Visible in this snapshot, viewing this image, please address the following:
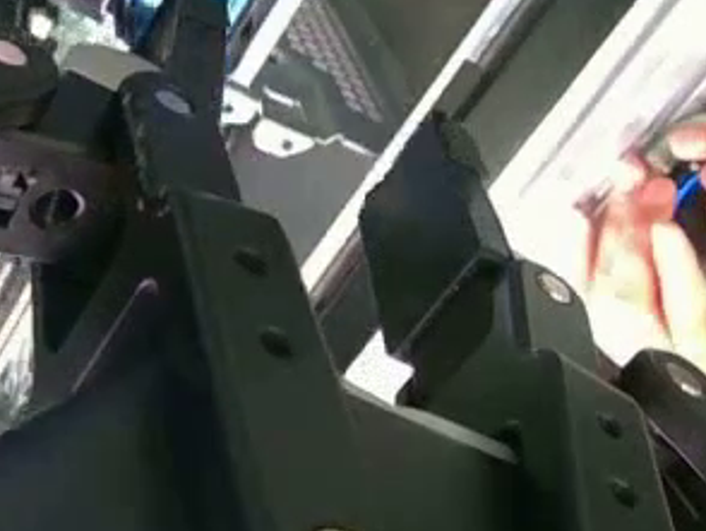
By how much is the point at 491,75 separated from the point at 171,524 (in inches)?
6.65

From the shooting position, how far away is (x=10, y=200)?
3.89 inches

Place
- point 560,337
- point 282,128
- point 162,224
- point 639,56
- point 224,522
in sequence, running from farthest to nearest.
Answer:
1. point 639,56
2. point 282,128
3. point 560,337
4. point 162,224
5. point 224,522

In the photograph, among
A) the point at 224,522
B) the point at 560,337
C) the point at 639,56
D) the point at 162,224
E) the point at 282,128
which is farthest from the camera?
the point at 639,56

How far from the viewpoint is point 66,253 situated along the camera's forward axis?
0.106 meters

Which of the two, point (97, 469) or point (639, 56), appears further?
point (639, 56)

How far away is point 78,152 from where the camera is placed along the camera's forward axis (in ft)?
0.335

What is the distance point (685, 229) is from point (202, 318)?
412mm

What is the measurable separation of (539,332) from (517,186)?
0.363 m

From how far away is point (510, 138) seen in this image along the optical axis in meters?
0.230

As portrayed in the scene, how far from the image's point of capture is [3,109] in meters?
0.094

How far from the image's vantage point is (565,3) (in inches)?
8.32

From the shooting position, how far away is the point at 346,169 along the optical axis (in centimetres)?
25.3

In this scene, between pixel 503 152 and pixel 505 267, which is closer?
pixel 505 267

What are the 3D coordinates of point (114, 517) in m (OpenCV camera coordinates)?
(-0.017, 0.018, 0.067)

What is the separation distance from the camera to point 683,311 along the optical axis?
454mm

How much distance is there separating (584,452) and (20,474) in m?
0.050

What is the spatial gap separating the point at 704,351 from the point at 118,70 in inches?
15.94

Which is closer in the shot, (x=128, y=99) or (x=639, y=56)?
(x=128, y=99)

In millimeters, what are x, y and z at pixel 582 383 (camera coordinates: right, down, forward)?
(23, 12, 101)

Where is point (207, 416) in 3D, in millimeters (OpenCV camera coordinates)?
(-11, 11, 72)

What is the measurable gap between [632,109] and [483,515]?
0.402m

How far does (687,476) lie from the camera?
0.114 metres
